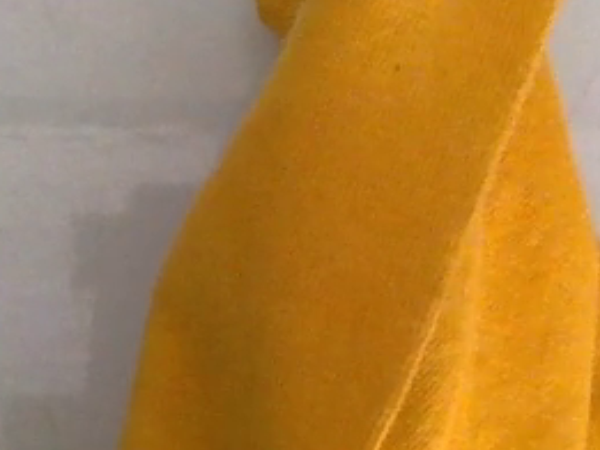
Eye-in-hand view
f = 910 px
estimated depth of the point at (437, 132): 8.6 centimetres.
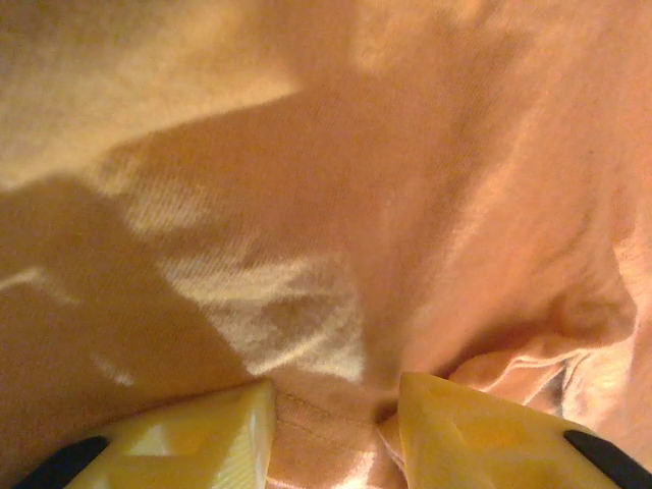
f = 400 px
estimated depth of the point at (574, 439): 6.1 centimetres.
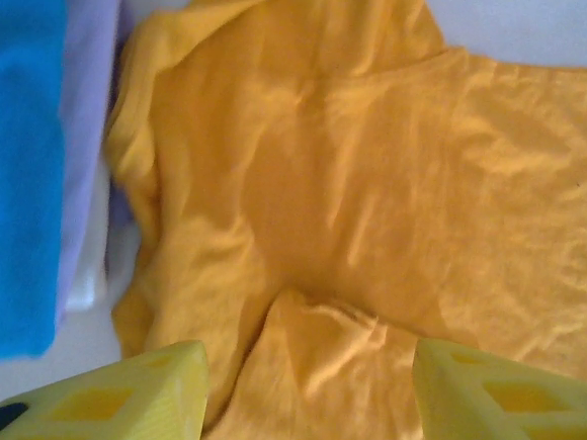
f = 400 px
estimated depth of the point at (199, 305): 19.9 centimetres.
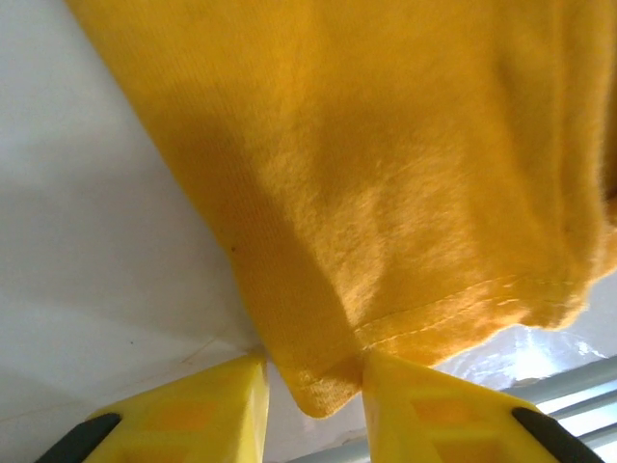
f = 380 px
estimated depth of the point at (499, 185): 8.5 centimetres.
